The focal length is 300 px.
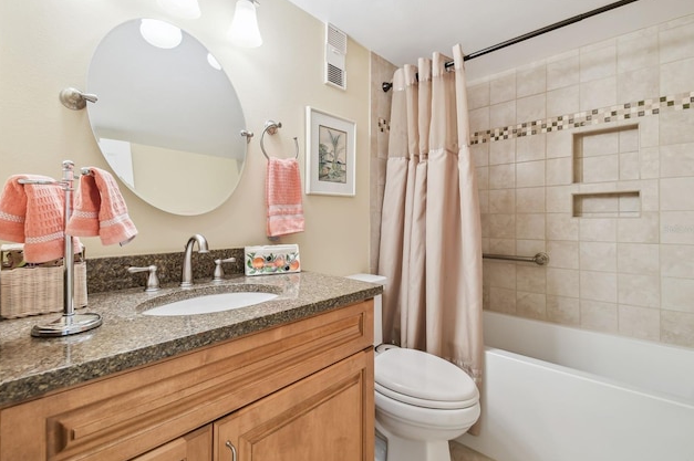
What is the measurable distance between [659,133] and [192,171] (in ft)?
7.70

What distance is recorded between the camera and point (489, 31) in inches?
66.6

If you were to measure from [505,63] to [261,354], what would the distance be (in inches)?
91.2

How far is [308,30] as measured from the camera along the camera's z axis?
154 centimetres

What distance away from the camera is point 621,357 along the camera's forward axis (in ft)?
5.51

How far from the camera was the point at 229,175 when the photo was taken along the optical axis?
1248 millimetres

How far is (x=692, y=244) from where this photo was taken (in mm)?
1563

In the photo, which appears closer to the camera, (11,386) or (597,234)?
(11,386)

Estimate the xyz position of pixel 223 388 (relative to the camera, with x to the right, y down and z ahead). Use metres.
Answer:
(-0.27, 0.34, 0.65)

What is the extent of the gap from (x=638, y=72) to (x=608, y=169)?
0.54m

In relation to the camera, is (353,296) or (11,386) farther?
(353,296)

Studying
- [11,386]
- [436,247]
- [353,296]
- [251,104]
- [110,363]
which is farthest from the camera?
[436,247]

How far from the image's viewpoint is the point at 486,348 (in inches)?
61.7

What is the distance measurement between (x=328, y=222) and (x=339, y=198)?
163 millimetres

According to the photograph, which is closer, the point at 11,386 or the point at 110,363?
the point at 11,386

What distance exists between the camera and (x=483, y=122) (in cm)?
227

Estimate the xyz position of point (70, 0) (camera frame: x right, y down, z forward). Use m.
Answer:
(-0.82, -0.68, 0.90)

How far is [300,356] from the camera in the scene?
805 mm

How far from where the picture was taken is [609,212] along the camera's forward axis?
5.97 ft

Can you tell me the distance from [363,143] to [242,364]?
1478 millimetres

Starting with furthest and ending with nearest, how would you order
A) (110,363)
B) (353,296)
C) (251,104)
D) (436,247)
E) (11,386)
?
(436,247) → (251,104) → (353,296) → (110,363) → (11,386)

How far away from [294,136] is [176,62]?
545mm

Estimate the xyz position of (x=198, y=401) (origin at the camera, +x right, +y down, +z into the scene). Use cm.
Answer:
(-30, 35, 62)
